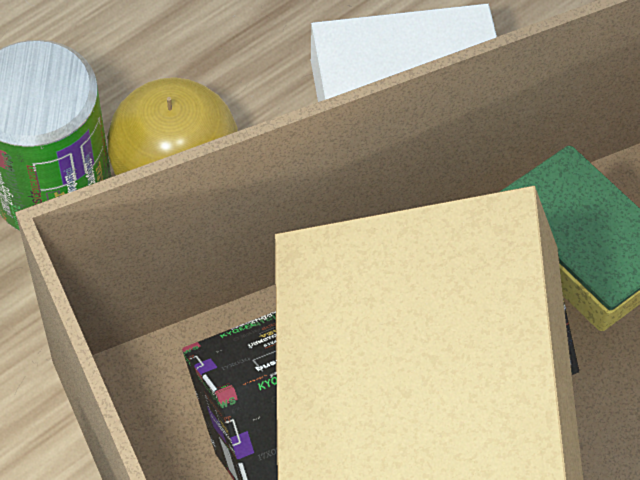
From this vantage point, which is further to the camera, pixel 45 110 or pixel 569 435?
pixel 45 110

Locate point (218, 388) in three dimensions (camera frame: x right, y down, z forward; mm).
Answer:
(-53, 78, 942)

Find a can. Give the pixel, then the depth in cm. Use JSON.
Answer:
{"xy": [47, 125], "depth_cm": 101.0}

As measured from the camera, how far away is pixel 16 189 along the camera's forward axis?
1052 mm

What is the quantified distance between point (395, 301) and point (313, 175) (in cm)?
11.1

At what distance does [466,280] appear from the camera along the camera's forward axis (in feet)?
2.995

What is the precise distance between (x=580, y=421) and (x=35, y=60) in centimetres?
37.8

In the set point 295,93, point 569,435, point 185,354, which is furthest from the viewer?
point 295,93

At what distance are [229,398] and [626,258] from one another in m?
0.239

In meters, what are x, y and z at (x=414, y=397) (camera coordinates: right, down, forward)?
(0.047, 0.078, 0.887)

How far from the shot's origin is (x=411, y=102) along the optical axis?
3.205 feet

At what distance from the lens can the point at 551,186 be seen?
3.365 feet

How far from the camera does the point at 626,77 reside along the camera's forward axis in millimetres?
1060

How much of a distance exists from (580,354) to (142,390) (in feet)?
0.851

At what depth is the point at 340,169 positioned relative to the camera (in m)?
1.003

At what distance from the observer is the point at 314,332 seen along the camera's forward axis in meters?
0.924

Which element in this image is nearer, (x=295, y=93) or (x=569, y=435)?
(x=569, y=435)

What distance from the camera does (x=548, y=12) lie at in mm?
1195
